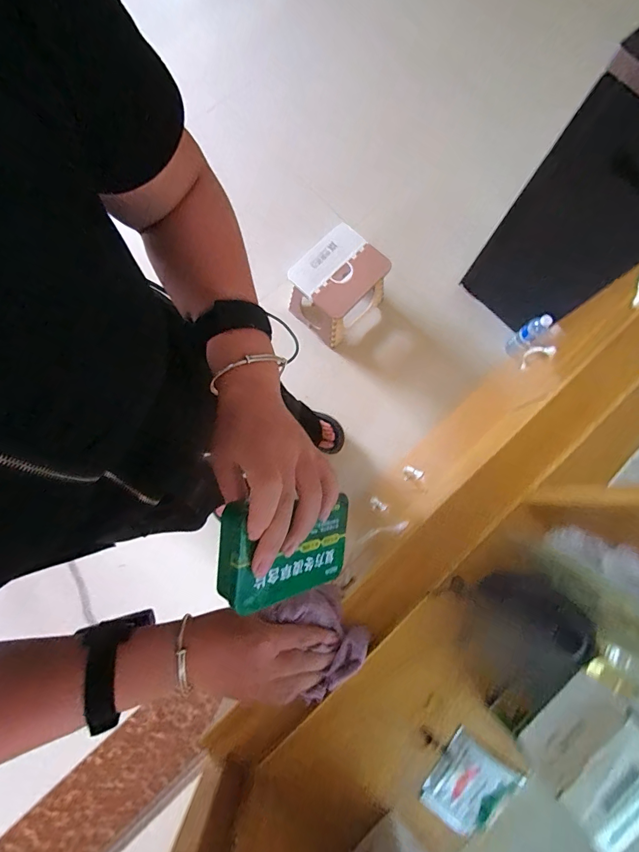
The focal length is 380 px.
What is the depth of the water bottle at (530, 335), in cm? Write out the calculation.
Edges: (505, 347), (549, 347)
Physical span ≈ 15.2 cm
Span in pixels = 549 - 505 = 44 px
Distance from the camera = focal length · physical span / span in pixels = 380 · 15.2 / 44 = 131.3 cm
